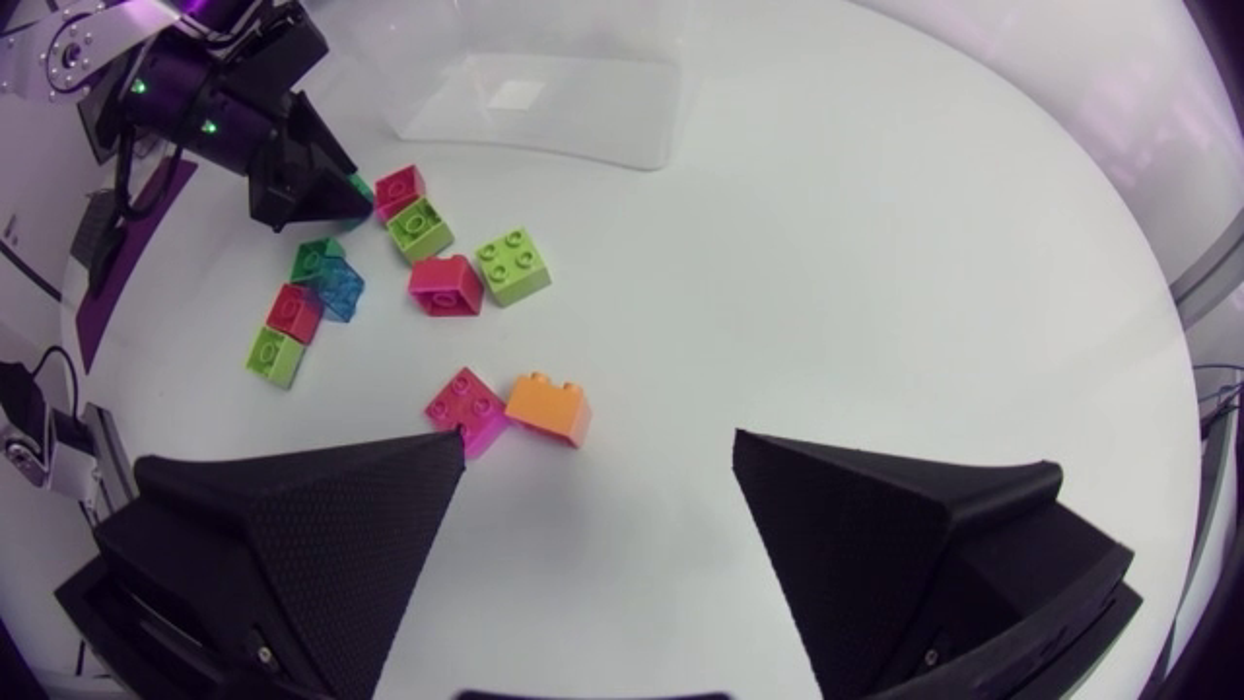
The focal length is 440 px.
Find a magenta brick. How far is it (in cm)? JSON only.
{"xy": [463, 405], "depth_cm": 20.2}
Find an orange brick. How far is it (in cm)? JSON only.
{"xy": [549, 405], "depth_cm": 18.5}
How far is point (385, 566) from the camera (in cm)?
6.5
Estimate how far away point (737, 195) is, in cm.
26.3
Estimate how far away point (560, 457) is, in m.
0.206
